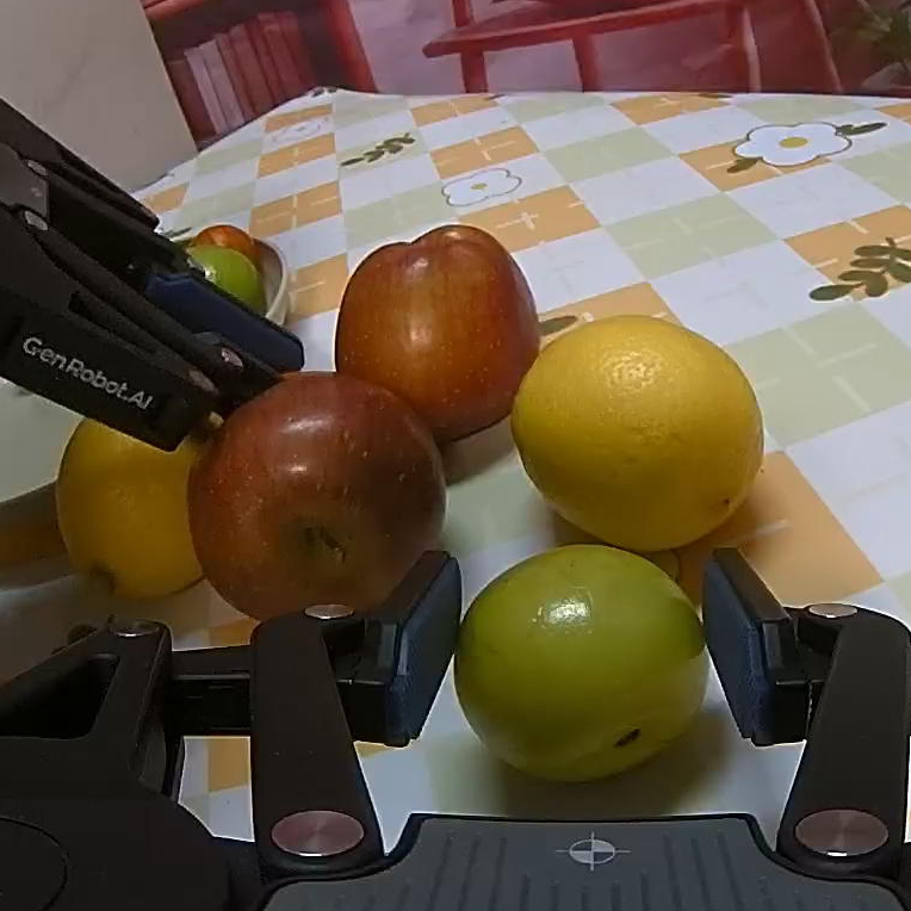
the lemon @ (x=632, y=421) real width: 58 millimetres
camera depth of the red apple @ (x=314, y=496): 189 millimetres
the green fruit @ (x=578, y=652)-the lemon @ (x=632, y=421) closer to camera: the green fruit
